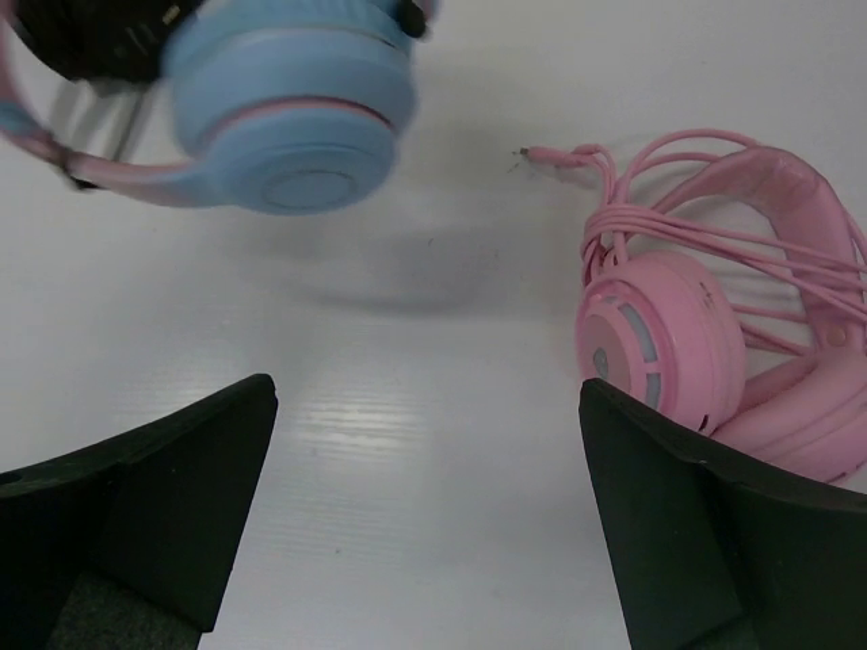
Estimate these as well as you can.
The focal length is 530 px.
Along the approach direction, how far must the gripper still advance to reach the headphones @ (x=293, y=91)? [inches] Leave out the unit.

3.1

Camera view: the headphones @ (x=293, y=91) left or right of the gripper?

left

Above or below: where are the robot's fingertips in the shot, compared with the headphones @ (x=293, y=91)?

below

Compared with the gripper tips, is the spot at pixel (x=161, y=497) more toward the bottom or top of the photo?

bottom

